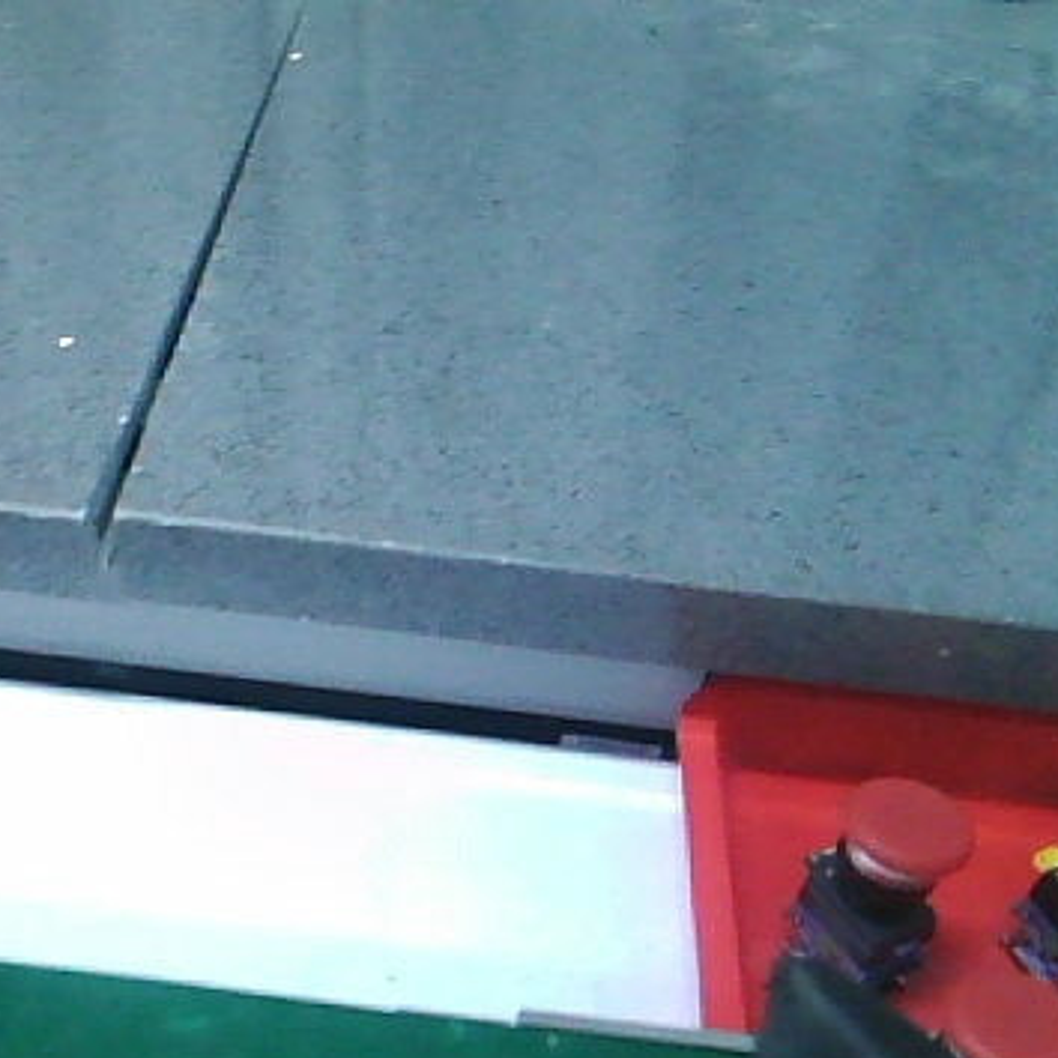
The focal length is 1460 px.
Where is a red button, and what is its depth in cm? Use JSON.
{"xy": [913, 835], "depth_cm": 43.1}
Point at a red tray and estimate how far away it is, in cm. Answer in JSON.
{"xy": [772, 748], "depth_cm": 54.1}
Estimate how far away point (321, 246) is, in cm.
64.4
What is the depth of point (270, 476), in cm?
51.9
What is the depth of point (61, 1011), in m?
0.385
